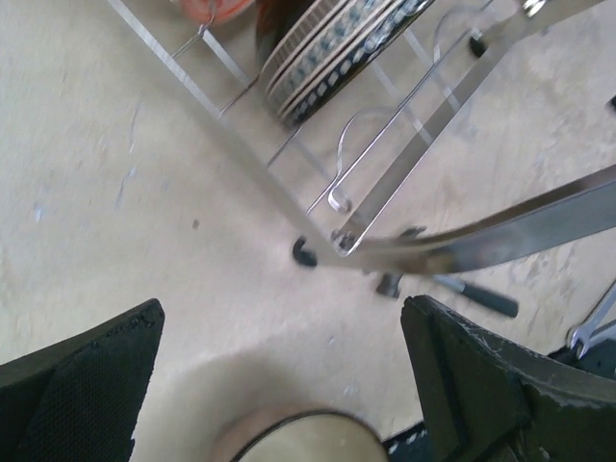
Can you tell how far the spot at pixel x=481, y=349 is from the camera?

Depth: 3.7 inches.

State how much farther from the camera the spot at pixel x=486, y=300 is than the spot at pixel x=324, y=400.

Estimated 2.7 inches.

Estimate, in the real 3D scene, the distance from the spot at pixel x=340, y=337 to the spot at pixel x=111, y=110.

Roughly 8.8 inches.

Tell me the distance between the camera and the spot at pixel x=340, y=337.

It's about 12.6 inches away.

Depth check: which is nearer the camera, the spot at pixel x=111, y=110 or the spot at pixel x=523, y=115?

the spot at pixel x=111, y=110

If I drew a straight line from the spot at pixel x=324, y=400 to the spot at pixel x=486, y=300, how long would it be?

About 7.1 inches apart.

